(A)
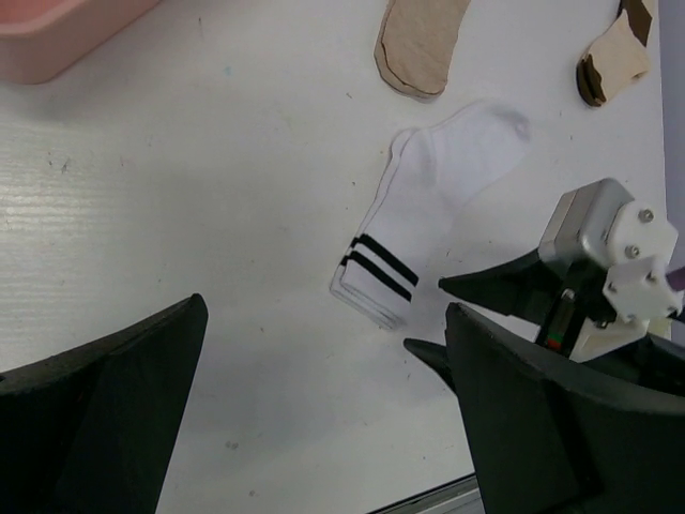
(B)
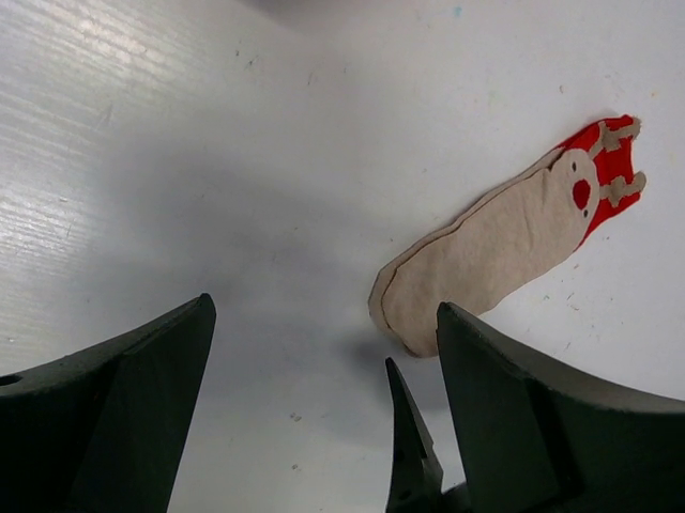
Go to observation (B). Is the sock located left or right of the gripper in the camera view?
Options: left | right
right

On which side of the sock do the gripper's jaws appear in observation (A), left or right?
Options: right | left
left

